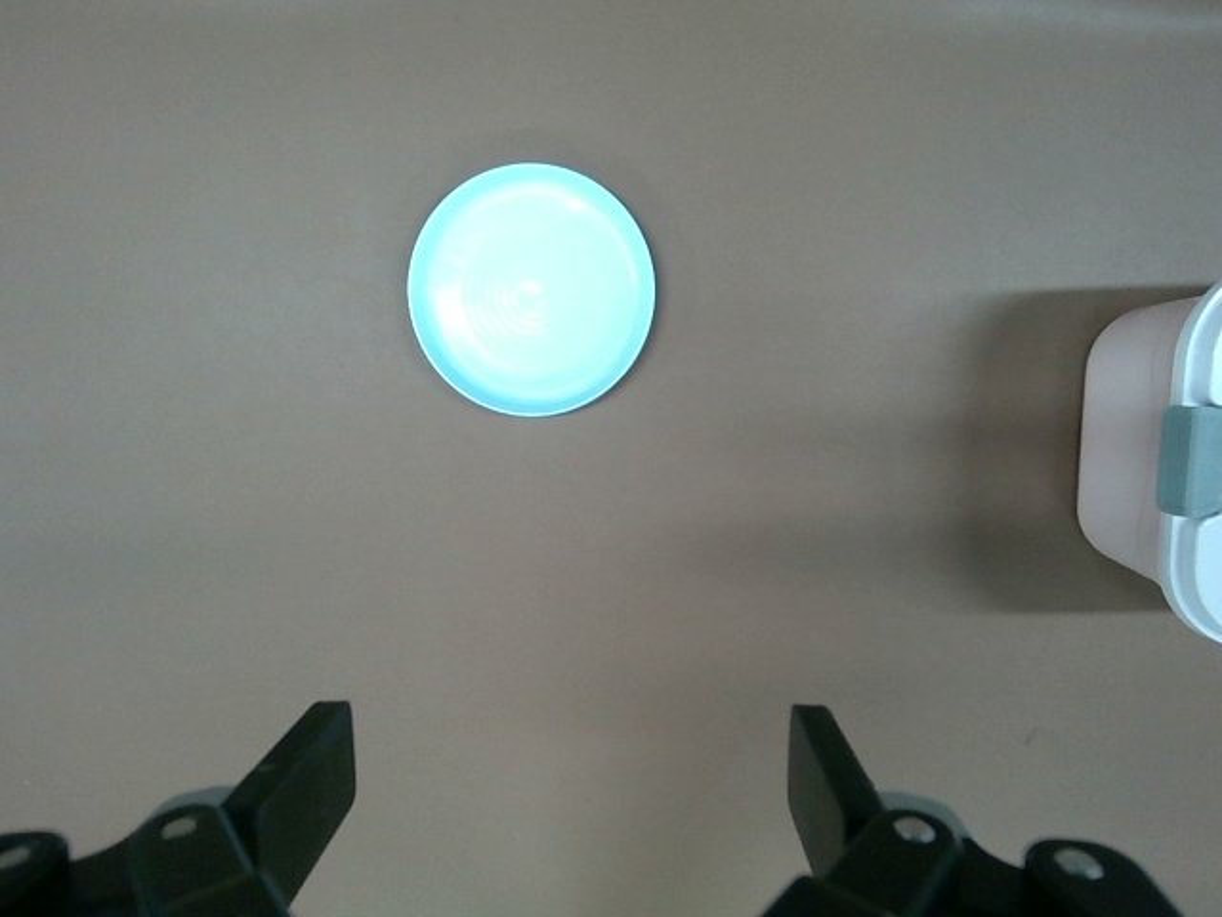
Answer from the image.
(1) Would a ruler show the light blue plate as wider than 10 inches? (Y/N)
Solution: N
